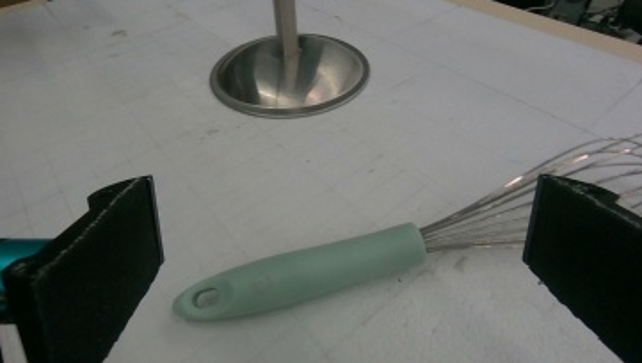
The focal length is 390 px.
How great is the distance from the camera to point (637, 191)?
0.246 meters

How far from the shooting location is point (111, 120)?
12.14 inches

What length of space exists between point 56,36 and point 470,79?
17.92 inches

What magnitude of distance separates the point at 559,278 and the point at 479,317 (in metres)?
0.117

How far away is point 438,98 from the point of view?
1.052 ft

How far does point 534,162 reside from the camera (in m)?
0.267

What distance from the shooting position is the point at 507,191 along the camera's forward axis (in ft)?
0.781

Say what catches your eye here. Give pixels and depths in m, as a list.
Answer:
- whisk handle (303, 273): 0.186 m

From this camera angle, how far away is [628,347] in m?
0.072

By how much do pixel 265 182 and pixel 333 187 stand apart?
0.146ft

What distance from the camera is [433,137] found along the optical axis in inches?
11.24

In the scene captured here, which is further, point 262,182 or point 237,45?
point 237,45

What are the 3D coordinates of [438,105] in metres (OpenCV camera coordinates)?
(0.094, -0.061, 0.314)

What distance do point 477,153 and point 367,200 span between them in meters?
0.090

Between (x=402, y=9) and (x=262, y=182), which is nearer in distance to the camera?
(x=262, y=182)

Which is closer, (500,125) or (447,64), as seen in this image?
(500,125)

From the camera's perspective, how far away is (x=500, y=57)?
36.3 centimetres

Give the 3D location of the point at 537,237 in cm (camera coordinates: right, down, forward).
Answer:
(5.0, 1.3, 9.2)
